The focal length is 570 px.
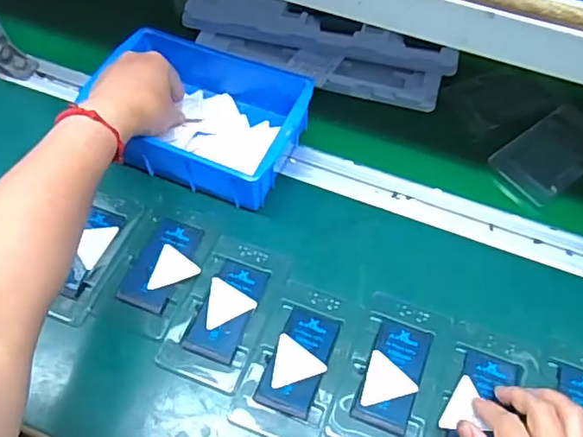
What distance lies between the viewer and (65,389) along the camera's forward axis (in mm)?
468

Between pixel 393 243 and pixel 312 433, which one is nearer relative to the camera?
pixel 312 433

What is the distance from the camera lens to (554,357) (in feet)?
1.513

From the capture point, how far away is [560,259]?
51.6 centimetres

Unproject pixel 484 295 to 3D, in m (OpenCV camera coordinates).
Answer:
(0.170, 0.068, 0.493)

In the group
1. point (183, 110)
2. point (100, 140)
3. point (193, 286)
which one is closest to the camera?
point (100, 140)

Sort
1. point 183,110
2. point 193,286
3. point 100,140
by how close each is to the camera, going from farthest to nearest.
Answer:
point 183,110 > point 193,286 > point 100,140

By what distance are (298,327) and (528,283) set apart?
0.210 metres

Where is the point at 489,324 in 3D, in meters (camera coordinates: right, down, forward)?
(0.169, 0.090, 0.477)

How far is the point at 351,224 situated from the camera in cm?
54.1

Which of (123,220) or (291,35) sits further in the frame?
(291,35)

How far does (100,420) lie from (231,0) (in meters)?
0.482

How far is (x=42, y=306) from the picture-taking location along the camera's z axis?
0.379m

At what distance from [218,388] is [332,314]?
0.111 meters

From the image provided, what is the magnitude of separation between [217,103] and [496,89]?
0.986ft

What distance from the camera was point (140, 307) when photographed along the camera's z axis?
0.496m

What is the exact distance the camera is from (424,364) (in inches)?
18.14

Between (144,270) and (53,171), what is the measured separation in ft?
0.463

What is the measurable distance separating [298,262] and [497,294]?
7.05 inches

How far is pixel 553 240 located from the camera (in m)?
0.529

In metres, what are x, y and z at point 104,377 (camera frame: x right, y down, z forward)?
(-0.154, 0.131, 0.473)

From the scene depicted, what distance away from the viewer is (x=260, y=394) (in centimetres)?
45.3

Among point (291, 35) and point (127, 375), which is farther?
point (291, 35)
